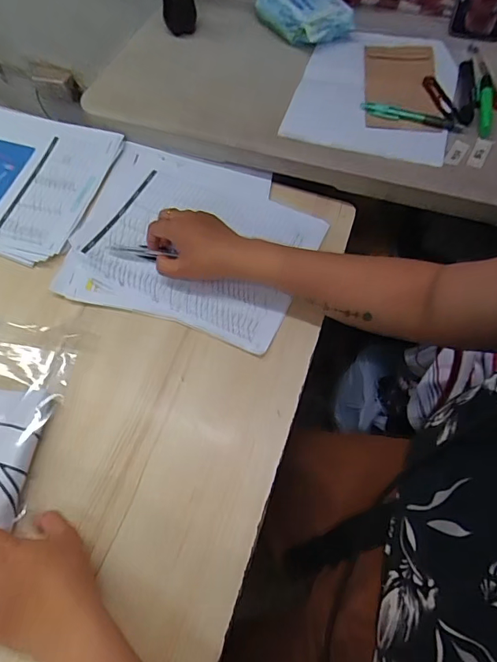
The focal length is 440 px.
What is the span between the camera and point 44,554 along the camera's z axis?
35.0 cm

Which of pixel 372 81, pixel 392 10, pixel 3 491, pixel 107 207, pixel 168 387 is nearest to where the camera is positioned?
pixel 3 491

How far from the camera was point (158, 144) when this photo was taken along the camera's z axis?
0.633 meters

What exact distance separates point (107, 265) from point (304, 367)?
0.269 meters

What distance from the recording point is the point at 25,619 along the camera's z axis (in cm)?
32.2

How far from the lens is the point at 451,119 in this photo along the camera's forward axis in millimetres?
601

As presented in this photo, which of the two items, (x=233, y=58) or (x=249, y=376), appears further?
(x=233, y=58)

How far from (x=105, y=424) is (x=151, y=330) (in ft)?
0.387

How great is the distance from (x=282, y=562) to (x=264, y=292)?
32.7cm

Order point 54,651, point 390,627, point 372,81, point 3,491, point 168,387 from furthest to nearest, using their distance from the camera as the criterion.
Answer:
1. point 372,81
2. point 168,387
3. point 3,491
4. point 54,651
5. point 390,627

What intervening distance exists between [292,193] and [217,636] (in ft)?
1.686

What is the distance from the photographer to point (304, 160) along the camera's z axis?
0.579 meters

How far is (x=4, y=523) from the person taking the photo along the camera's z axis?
1.293ft

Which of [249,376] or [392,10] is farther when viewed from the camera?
[392,10]

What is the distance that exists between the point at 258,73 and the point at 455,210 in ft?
1.334

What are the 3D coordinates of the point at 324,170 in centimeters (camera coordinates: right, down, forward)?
(9.9, -21.0, 57.7)

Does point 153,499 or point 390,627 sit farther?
point 153,499

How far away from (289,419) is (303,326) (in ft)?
0.370

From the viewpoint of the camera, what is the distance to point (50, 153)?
0.620 meters

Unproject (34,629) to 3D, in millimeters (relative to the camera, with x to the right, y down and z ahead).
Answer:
(-153, 215, 318)

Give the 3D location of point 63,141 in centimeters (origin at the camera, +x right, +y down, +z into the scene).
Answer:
(-26.3, -27.0, 62.9)

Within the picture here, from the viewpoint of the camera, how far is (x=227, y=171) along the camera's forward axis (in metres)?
0.627

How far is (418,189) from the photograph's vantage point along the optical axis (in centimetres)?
56.0
